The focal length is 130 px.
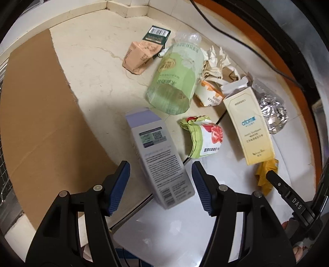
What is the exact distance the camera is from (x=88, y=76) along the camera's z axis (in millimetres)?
152

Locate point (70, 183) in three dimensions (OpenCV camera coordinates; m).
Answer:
(-0.094, 0.055, 0.095)

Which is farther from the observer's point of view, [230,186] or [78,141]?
[230,186]

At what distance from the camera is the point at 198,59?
15.4cm

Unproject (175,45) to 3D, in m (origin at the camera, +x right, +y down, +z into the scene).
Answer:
(0.020, -0.125, 0.156)

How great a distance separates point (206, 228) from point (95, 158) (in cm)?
16.5

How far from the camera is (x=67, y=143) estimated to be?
0.109 meters

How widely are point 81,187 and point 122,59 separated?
196 millimetres

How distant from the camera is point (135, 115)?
0.128 metres

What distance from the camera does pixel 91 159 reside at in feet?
0.373

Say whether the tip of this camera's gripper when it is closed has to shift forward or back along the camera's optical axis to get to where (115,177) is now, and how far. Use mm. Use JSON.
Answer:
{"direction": "back", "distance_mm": 45}

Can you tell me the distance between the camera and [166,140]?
116 millimetres

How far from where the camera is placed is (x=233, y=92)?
0.162 m

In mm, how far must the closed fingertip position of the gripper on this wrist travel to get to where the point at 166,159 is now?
23

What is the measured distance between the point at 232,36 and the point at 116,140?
0.289 metres

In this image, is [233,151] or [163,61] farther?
[233,151]

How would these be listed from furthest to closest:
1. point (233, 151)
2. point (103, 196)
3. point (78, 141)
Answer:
1. point (233, 151)
2. point (78, 141)
3. point (103, 196)

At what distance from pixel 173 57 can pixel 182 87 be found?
46 millimetres

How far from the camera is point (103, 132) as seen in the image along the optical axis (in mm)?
132

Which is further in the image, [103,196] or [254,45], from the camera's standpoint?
[254,45]

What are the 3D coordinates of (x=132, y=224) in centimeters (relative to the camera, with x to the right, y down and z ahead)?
(-3.2, 10.2, 10.7)

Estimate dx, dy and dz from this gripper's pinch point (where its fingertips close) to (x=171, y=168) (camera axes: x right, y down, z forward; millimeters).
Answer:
(9, -1, -22)

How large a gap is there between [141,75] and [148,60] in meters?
0.030

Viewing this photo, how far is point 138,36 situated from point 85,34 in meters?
0.130

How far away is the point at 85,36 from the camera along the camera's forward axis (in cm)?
18.6

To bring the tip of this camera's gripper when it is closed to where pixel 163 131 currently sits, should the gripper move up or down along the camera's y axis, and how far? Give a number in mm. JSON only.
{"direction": "up", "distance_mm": 33}

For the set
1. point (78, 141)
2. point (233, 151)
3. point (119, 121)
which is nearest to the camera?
point (78, 141)
